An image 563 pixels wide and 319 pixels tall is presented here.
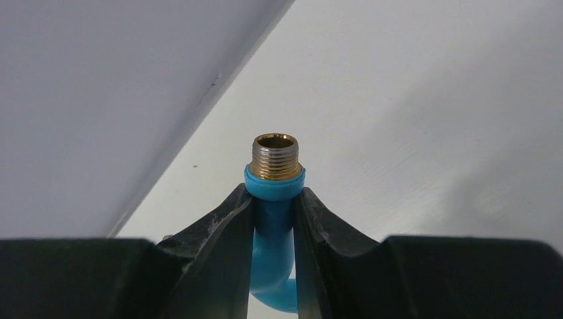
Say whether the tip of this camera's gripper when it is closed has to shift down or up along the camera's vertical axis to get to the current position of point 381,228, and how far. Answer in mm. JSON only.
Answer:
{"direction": "down", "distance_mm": 56}

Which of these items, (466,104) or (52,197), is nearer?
(466,104)

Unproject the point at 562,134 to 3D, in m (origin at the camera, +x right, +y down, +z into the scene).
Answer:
(0.218, -0.018, 0.219)

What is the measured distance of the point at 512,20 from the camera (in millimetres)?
254

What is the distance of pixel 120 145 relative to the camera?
0.59 m

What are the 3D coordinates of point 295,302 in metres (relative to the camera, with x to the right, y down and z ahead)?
(0.009, 0.081, 0.161)

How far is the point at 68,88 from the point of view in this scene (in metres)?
0.46

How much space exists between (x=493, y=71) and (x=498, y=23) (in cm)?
4.6

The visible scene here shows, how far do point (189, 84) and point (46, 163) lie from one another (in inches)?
12.88

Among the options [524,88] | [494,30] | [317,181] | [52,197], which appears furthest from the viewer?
[52,197]

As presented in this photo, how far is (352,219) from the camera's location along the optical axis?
0.33 meters

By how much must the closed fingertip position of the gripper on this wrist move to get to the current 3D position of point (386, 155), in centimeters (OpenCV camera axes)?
(11.9, -2.1, 16.3)

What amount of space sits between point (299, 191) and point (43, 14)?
45.0 cm

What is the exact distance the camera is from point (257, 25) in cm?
49.3

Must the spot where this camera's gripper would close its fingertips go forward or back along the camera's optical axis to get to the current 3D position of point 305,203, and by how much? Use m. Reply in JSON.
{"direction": "back", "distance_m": 0.036}

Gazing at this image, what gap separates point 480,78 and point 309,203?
9.76 inches

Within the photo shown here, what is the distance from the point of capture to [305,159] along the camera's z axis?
38.9 cm

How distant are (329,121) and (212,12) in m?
0.26

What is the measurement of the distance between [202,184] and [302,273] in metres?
0.48

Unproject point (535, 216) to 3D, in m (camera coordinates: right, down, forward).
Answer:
(0.200, 0.045, 0.221)

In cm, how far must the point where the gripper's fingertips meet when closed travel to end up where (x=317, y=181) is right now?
22.6

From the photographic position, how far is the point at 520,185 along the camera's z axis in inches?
9.08

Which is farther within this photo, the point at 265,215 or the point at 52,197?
the point at 52,197

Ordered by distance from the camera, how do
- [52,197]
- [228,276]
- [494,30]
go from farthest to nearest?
1. [52,197]
2. [494,30]
3. [228,276]

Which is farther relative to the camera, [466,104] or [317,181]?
[317,181]

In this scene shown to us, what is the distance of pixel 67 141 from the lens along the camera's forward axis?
53.8cm

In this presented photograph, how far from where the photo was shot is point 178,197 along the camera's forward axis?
60.7 centimetres
